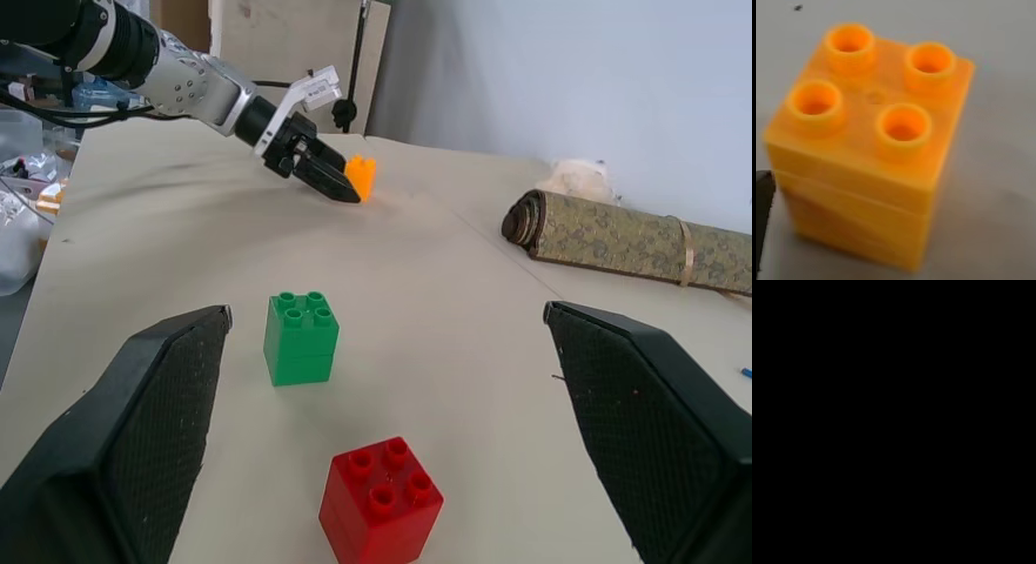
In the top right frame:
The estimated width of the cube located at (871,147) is 3.4 cm.
